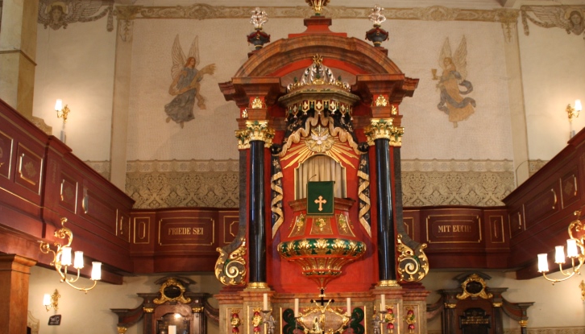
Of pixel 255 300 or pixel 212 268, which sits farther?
pixel 212 268

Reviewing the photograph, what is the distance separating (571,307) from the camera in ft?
49.2

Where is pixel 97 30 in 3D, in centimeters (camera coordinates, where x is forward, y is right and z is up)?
(1690, -440, 309)

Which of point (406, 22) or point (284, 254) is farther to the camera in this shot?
point (406, 22)

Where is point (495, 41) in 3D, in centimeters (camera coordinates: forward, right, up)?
(1673, 466, 289)

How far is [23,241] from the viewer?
10.2 metres

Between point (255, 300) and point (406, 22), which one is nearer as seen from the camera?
point (255, 300)

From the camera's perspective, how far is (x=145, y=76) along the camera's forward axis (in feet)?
54.5

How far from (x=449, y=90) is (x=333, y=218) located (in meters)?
5.42

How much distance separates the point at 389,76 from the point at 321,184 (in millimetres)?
2343

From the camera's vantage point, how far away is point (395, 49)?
1668 centimetres

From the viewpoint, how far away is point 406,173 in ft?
52.0

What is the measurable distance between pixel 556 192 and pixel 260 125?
5244mm

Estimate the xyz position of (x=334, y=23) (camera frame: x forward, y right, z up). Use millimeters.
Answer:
(16961, 979, 3301)

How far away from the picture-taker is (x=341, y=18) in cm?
1697

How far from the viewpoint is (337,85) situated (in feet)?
43.0

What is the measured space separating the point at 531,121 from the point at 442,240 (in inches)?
145

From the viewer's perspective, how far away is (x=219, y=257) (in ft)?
41.4

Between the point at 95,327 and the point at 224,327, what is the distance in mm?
4196

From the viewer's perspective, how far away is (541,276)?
1478 centimetres

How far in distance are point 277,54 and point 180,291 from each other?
17.0 ft
